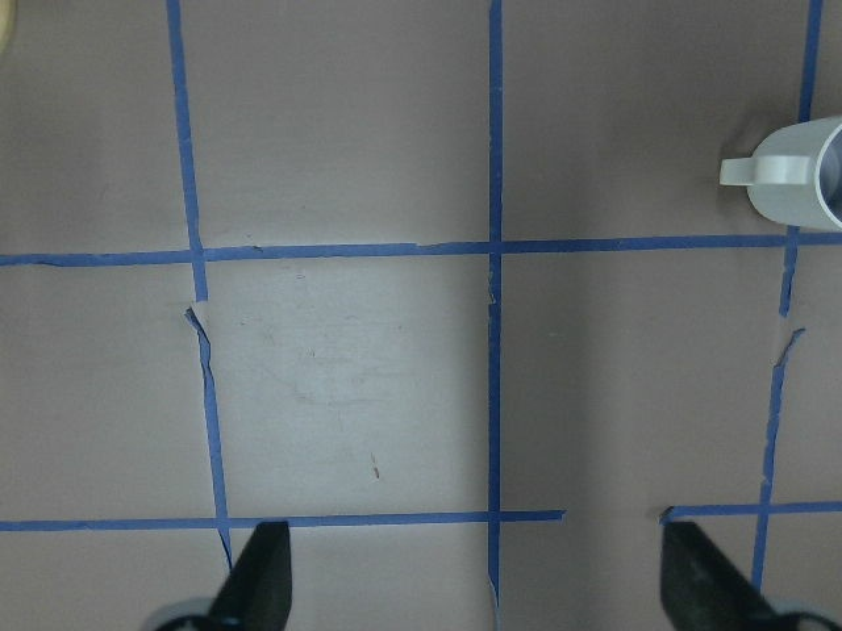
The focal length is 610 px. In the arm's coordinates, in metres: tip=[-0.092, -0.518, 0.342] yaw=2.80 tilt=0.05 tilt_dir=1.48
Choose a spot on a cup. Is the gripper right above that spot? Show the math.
Cup: at (791, 176)
Going straight down, the gripper lands at: (437, 320)
Offset right in the picture ≈ 0.232 m
Offset up in the picture ≈ 0.105 m
Picture right, in the arm's axes = (cos(yaw), sin(yaw)) = (cos(2.80), sin(2.80)) = (-0.942, 0.335)
Picture up, in the arm's axes = (-sin(yaw), cos(yaw)) = (-0.335, -0.942)
Move = offset right · picture right + offset up · picture up = 0.232 · (-0.942, 0.335) + 0.105 · (-0.335, -0.942) = (-0.254, -0.021) m
Target = tip + move = (-0.092, -0.518) + (-0.254, -0.021) = (-0.346, -0.539) m
Distance to move = √((-0.254)² + (-0.021)²) = 0.255 m
Lined up (within 0.02 m)? 0.255 ≥ 0.02, so no
